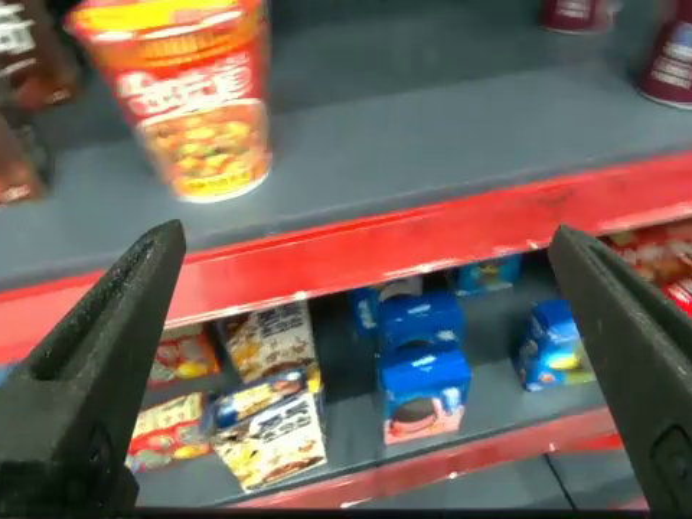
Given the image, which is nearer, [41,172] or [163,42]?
[163,42]

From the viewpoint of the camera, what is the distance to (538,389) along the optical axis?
2.038ft

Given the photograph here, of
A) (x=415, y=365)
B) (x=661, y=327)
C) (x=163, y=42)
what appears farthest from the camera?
(x=415, y=365)

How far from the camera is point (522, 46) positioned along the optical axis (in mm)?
415

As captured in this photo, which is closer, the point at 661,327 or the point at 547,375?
the point at 661,327

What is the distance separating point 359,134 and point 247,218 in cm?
10.7

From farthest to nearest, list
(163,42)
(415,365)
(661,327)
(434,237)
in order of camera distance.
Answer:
(415,365)
(434,237)
(163,42)
(661,327)

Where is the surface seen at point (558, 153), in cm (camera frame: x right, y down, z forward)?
(13.5, -6.7, 30.5)

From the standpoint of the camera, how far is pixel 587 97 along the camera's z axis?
1.159 feet

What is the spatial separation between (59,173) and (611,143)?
0.36 meters

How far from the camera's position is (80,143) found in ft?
1.11

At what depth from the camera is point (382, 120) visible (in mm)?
339

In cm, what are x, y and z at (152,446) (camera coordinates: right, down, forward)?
(-21.4, 20.6, 51.1)

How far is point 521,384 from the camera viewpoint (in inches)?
24.67

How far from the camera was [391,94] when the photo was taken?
1.198ft

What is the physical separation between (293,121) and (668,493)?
310 mm

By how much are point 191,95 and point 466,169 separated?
0.17 metres

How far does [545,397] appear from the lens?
0.62 metres

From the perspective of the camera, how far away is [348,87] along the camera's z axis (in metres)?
0.38

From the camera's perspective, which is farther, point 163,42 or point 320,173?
point 320,173

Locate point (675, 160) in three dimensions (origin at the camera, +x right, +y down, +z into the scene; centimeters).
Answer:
(20.5, -6.2, 30.1)

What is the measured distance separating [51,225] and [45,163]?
52 mm

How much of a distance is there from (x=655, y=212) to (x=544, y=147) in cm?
8.2
